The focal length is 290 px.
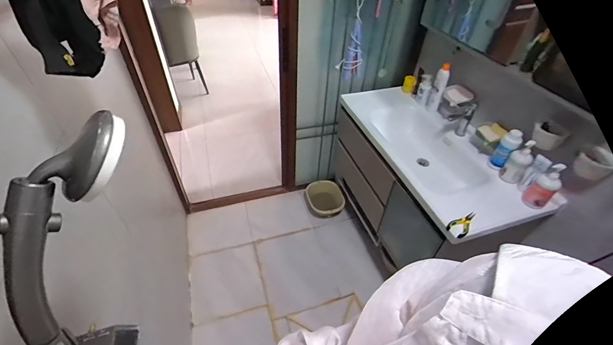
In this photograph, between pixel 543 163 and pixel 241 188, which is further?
pixel 241 188

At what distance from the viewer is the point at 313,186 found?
6.465ft

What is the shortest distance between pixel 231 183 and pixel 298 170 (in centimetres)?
78.8

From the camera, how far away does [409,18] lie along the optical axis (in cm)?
143.2

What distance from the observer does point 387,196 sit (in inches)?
54.88

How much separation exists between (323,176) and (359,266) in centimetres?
67.5

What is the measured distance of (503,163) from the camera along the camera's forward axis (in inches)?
47.55

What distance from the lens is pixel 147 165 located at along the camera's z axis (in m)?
1.50

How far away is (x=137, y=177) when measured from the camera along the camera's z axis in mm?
1430

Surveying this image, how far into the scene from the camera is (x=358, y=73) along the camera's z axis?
159.9 centimetres

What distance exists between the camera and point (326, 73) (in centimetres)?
156.5

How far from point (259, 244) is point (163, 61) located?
163.1 cm

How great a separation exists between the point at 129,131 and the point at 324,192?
116.6cm

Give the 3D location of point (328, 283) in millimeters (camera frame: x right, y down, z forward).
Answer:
(121, 618, 1624)

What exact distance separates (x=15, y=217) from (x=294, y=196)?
171.9 cm

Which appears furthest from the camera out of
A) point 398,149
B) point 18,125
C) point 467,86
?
point 398,149

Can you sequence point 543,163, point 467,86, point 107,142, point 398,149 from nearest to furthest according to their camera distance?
1. point 107,142
2. point 543,163
3. point 467,86
4. point 398,149

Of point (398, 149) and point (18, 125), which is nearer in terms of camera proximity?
point (18, 125)

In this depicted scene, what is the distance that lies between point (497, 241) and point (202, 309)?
1.41m

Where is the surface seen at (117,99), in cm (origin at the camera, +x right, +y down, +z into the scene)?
(-82.9, -31.9, 128.3)

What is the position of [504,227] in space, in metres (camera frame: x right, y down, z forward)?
(0.740, 0.206, 1.091)

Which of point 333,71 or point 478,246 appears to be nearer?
point 478,246

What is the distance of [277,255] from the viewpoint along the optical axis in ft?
5.61
